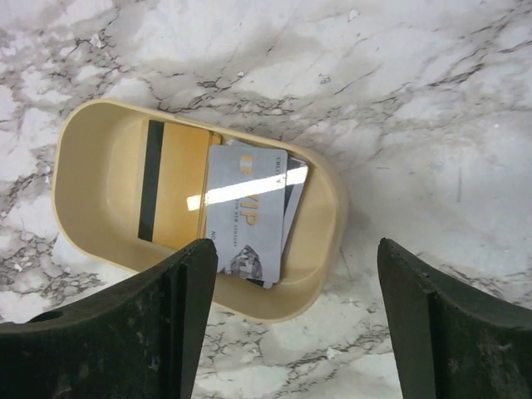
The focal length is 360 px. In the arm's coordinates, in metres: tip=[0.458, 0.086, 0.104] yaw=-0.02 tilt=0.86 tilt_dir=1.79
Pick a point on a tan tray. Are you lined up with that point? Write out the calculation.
Tan tray: at (79, 150)
Where the gripper would land if lowered vertically: (332, 226)
Gap right in the picture ≈ -0.173 m
Gap up in the picture ≈ 0.051 m
Picture right, in the arm's axes = (cos(yaw), sin(yaw)) = (cos(-0.02), sin(-0.02)) = (1.000, -0.020)
Picture up, in the arm's axes = (-sin(yaw), cos(yaw)) = (0.020, 1.000)
Move = gap right × picture right + gap up × picture up = -0.173 × (1.000, -0.020) + 0.051 × (0.020, 1.000) = (-0.172, 0.054) m
Goal = tip + move = (0.458, 0.086) + (-0.172, 0.054) = (0.286, 0.140) m
Distance to move = √((-0.172)² + 0.054²) = 0.180 m
Lined up (within 0.02 m)? 0.180 ≥ 0.02, so no
